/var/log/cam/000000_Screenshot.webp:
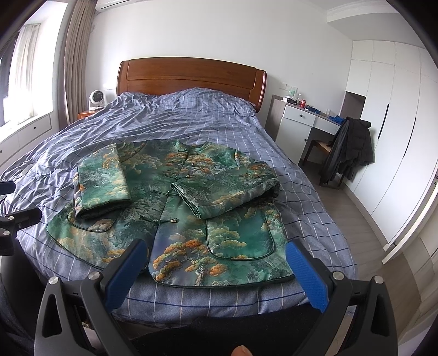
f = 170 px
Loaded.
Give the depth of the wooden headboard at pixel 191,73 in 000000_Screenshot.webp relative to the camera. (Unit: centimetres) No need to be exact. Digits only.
158
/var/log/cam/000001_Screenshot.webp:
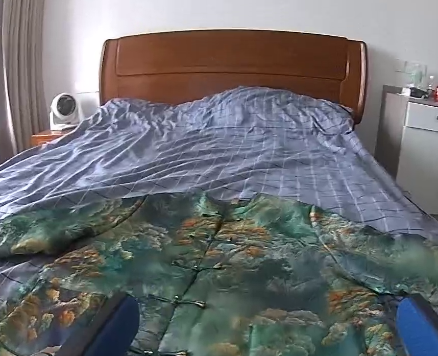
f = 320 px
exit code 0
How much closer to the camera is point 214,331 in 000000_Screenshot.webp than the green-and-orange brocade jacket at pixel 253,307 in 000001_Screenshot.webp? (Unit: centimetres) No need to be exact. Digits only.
17
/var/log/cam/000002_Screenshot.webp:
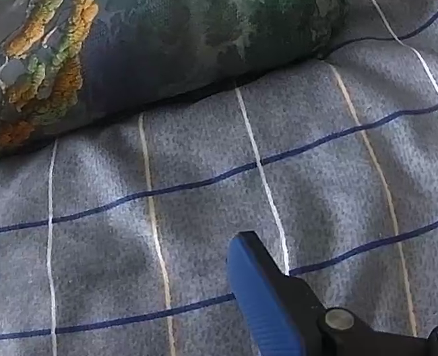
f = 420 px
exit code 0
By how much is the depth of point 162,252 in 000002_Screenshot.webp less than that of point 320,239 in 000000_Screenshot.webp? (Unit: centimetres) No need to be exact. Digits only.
22
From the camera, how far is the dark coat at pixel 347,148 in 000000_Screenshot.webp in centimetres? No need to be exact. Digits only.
136
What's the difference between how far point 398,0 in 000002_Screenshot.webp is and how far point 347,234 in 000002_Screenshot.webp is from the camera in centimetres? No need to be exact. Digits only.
5
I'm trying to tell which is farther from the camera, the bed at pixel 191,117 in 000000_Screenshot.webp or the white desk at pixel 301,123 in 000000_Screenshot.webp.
white desk
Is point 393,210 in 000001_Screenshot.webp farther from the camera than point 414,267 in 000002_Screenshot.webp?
Yes
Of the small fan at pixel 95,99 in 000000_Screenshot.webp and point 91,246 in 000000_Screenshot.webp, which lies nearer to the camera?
point 91,246 in 000000_Screenshot.webp
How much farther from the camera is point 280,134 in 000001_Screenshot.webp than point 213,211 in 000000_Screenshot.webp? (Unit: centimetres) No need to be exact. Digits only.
113
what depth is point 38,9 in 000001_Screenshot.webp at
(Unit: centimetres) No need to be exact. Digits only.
207
